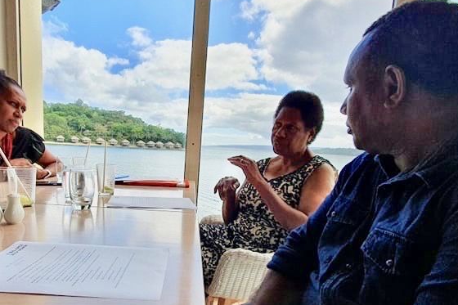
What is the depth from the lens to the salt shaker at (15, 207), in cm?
104.3
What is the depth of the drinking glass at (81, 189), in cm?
126.5
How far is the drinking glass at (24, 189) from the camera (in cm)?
130.0
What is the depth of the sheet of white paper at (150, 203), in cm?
146.1
